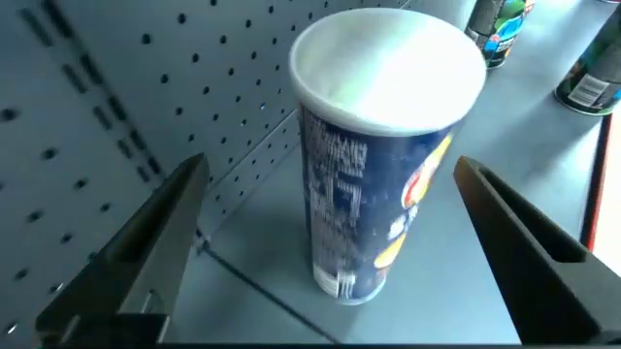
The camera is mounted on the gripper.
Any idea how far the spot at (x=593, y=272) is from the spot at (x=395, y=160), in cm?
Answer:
6.3
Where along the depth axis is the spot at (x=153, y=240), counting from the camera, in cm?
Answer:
8.5
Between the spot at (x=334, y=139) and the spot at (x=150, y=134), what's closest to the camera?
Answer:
spot at (x=334, y=139)
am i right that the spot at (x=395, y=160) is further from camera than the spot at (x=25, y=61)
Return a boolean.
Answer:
false
